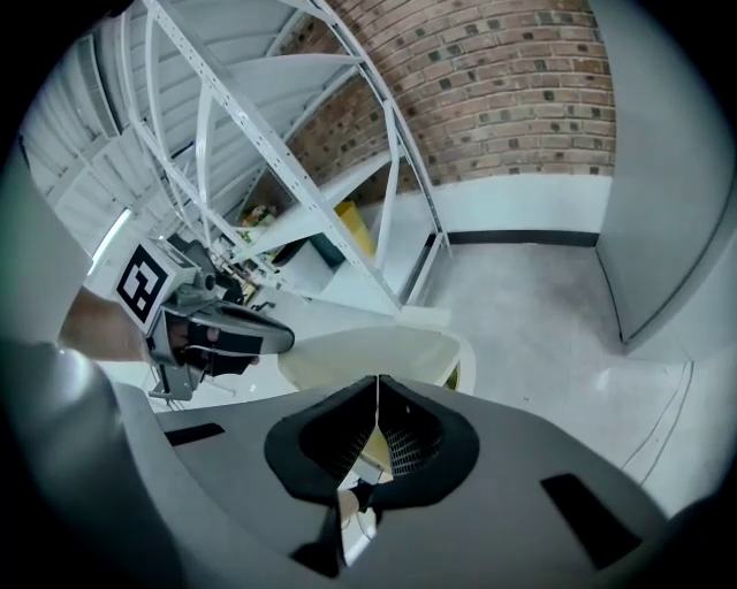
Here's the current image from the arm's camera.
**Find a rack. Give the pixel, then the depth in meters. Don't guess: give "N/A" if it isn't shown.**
(347,208), 0.83 metres

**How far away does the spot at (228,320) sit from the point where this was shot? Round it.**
~0.14 metres

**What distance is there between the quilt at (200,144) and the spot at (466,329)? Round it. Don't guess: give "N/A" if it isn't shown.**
N/A

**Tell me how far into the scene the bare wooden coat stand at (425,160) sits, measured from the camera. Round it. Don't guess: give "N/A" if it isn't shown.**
N/A

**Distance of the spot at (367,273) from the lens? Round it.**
~0.50 metres

